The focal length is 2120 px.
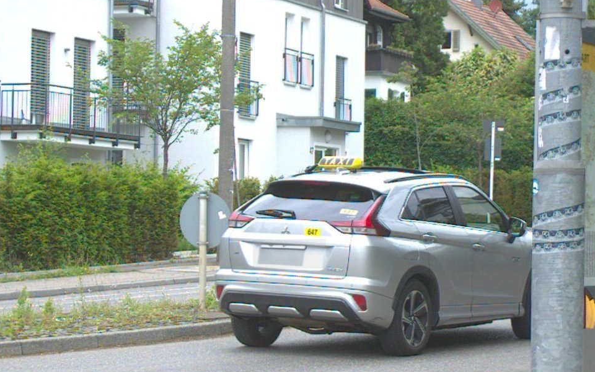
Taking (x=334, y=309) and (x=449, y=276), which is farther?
(x=449, y=276)

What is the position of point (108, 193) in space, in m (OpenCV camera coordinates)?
(-3.38, 0.13, 37.95)

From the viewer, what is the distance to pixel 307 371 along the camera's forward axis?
1766 centimetres

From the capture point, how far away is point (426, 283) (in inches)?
742

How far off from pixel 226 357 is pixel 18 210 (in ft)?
56.6

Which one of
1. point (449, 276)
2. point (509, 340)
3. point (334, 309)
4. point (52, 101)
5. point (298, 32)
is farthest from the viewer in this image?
point (298, 32)

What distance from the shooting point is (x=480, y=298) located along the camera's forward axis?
1957cm

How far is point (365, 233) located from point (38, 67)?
3217 centimetres

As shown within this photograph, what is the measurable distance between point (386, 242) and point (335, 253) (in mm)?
509

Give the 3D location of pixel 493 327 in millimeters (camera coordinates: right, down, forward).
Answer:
(1881, 1346, 20439)

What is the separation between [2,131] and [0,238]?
13.2m

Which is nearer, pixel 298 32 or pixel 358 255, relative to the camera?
pixel 358 255

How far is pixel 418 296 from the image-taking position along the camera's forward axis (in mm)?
18596

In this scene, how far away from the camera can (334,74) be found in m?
65.9

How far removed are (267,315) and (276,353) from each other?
0.82 metres

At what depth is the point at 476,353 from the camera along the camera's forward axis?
19692 millimetres

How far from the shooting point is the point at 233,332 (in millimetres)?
19184

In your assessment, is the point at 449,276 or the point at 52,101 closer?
the point at 449,276

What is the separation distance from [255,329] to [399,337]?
5.02ft

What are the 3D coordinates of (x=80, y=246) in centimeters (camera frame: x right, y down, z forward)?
(-380, 105, 3712)

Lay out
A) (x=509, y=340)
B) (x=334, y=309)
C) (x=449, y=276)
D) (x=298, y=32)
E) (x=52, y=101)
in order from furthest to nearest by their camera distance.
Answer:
(x=298, y=32), (x=52, y=101), (x=509, y=340), (x=449, y=276), (x=334, y=309)

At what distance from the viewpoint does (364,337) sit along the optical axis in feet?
60.1

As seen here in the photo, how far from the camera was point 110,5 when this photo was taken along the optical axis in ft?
174
